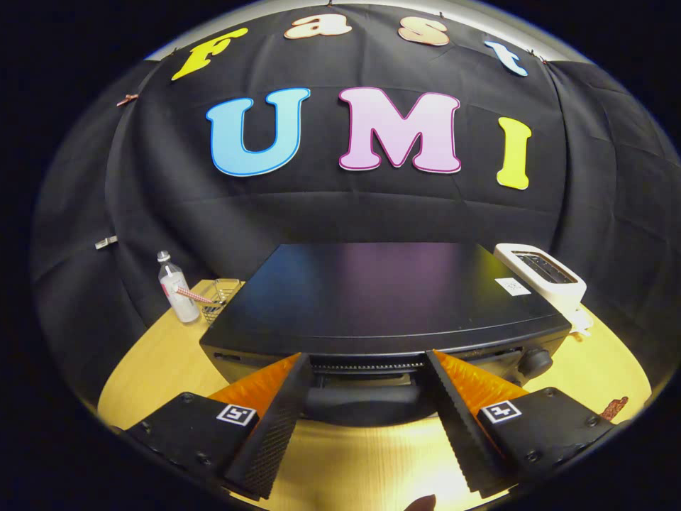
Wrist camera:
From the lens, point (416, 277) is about 232 millimetres away.
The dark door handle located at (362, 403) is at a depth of 113 millimetres.
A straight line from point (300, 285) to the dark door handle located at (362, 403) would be 145 millimetres long.
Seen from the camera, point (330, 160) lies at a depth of 610 millimetres.
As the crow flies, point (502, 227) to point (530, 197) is 193 millimetres.
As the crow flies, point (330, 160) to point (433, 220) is 366 millimetres.
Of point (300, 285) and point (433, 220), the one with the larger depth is point (433, 220).
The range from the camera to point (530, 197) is 608 millimetres.
